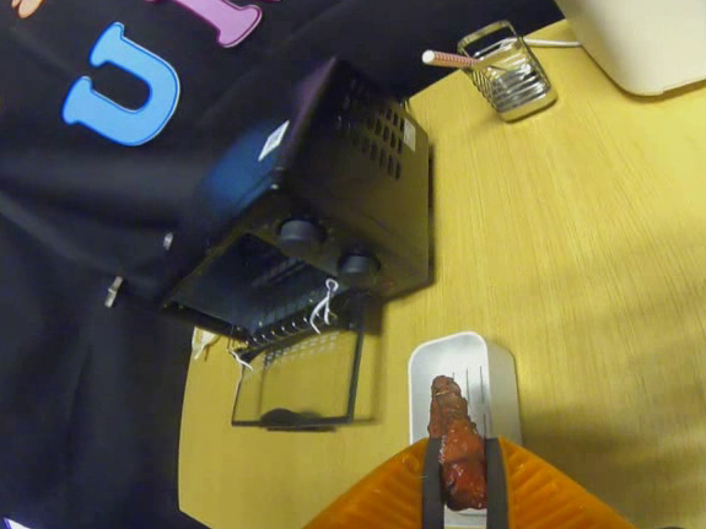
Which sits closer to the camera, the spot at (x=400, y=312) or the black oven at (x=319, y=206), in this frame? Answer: It's the black oven at (x=319, y=206).
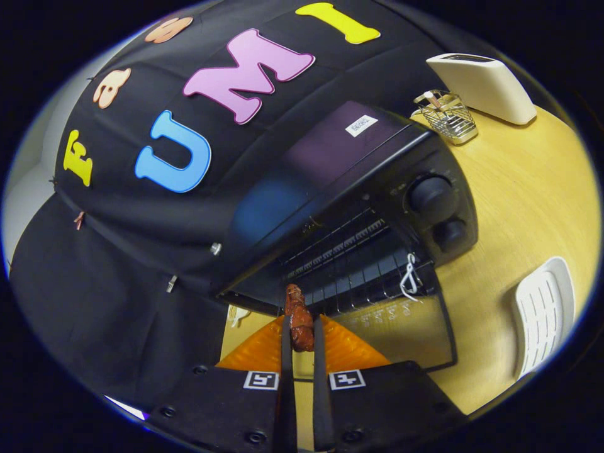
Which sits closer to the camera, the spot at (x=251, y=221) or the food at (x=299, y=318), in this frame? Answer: It's the food at (x=299, y=318).
